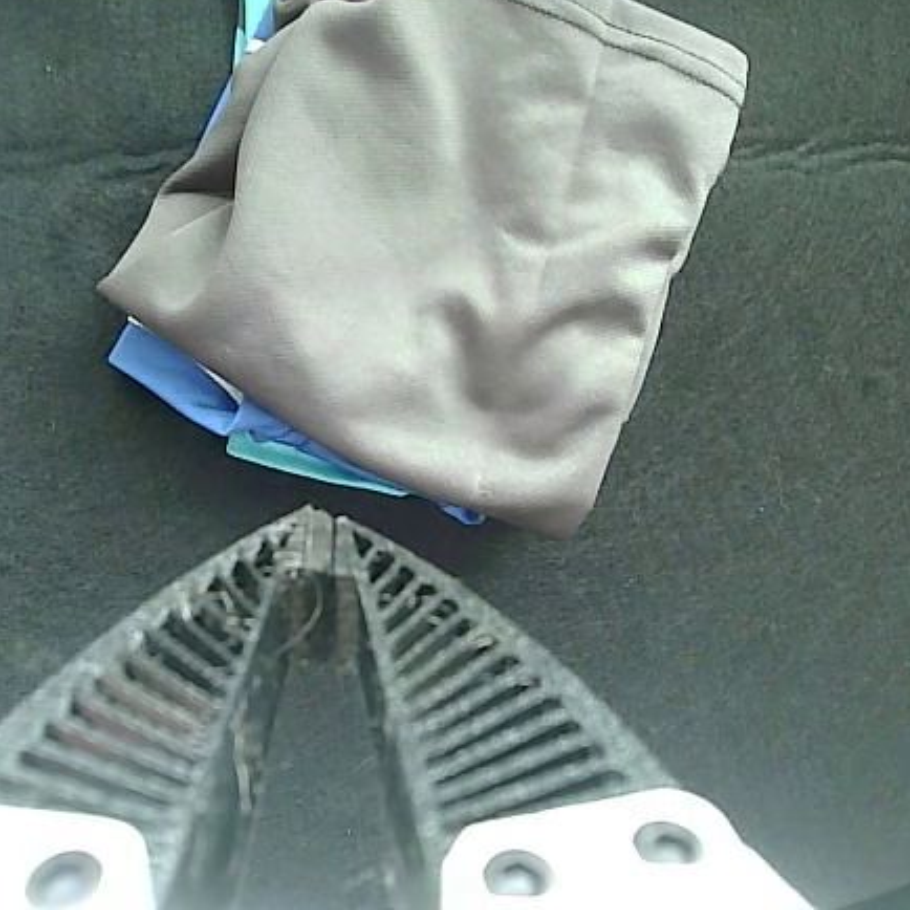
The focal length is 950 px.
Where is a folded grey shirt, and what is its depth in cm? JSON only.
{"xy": [468, 263], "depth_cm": 29.8}
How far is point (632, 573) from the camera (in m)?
0.367
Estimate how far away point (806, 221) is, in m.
0.412
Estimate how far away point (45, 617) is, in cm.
29.6
